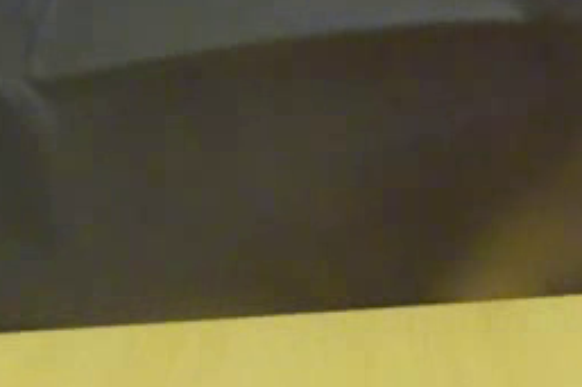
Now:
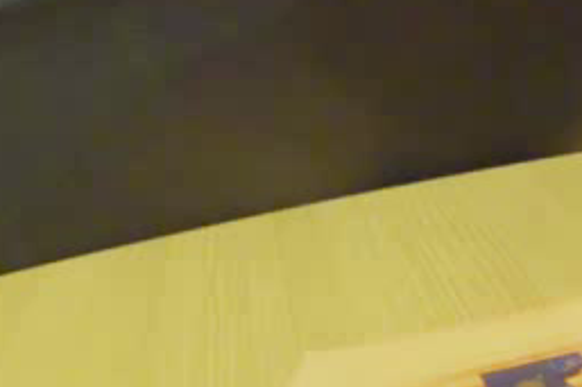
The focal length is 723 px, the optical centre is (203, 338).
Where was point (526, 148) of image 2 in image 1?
out of view
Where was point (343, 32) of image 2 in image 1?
[574, 132]
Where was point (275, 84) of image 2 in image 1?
[502, 172]
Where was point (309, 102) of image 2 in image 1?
[529, 195]
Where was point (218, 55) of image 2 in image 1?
[455, 134]
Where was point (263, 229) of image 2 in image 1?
[477, 315]
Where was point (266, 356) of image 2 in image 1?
out of view
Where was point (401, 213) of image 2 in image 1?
out of view
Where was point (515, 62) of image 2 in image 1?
out of view
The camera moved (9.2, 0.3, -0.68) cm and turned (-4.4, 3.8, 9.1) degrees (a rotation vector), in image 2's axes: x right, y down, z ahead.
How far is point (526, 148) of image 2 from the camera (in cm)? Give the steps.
Same point in image 1: out of view, so can't triangulate
Depth by eye ≈ 43.7 cm
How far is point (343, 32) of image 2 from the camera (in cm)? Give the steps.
Same point in image 1: (574, 132)
Lens distortion: too large to triangulate
Depth by eye ≈ 40.1 cm
